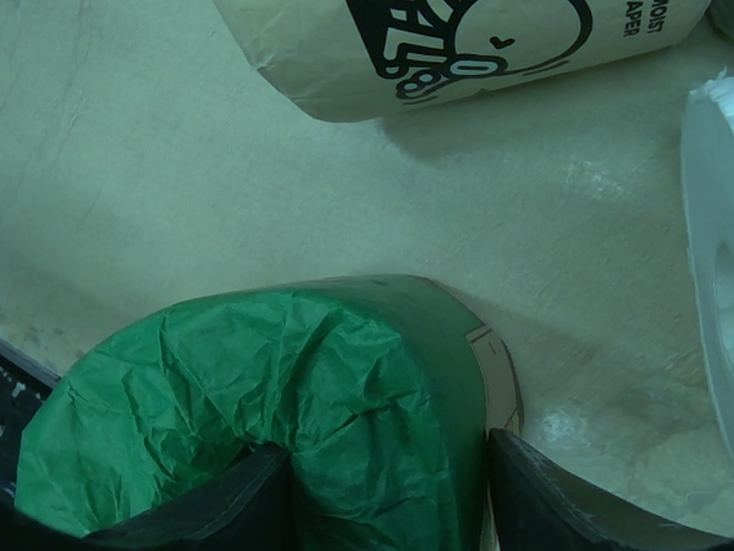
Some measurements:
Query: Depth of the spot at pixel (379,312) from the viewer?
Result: 11.8 centimetres
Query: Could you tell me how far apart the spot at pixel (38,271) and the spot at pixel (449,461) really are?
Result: 27.7 centimetres
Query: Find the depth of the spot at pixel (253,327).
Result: 12.1 centimetres
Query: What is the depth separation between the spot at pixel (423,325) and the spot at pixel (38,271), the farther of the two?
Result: 16.8 centimetres
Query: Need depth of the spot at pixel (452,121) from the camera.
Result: 21.1 centimetres
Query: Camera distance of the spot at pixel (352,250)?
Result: 23.2 centimetres
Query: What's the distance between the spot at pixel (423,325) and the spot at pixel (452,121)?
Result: 10.2 centimetres
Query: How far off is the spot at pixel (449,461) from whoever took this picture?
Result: 10.8 centimetres
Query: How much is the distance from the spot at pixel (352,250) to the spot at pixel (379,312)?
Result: 11.6 centimetres
